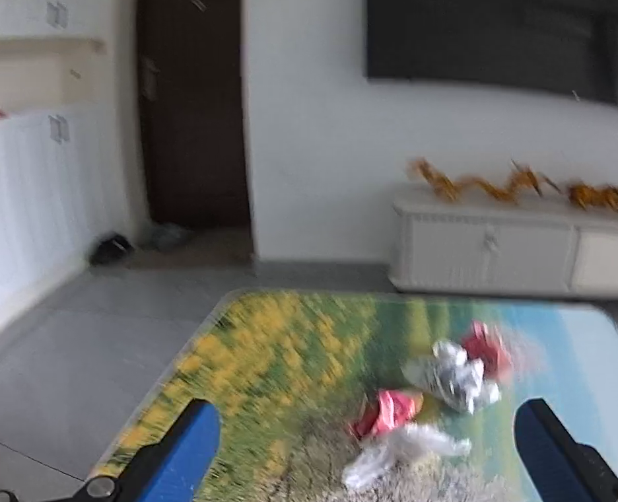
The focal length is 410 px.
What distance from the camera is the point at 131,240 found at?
240.2 cm

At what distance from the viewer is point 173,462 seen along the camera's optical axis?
8.3 cm

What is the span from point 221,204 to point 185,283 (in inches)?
27.66

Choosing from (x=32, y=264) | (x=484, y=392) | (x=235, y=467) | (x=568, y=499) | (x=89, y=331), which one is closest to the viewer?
(x=568, y=499)

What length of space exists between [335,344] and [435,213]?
0.873m

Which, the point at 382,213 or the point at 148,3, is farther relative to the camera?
the point at 148,3

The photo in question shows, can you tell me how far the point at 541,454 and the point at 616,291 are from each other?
5.092ft

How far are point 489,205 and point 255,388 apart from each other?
43.66 inches

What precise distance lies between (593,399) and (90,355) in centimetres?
153.0

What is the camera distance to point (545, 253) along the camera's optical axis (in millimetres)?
1207

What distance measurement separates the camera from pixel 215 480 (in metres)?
0.307

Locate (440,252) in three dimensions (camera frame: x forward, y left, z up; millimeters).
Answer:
(1289, -430, -2)

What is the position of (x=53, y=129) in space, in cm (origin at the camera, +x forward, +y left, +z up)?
(179.6, 138.5, 67.2)

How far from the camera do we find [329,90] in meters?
1.459

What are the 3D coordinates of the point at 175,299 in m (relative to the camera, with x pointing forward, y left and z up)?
(1.695, 0.583, -0.200)

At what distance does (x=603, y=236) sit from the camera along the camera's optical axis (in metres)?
1.136

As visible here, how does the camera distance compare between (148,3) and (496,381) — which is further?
(148,3)

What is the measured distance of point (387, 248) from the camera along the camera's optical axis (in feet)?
5.330

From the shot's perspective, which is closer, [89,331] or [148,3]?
[89,331]

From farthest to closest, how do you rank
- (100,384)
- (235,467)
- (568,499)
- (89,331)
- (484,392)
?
(89,331) > (100,384) > (484,392) > (235,467) > (568,499)

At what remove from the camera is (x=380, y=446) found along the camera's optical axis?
30.2 cm

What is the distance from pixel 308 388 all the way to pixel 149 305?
4.700 ft

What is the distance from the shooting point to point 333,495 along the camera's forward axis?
0.285 m
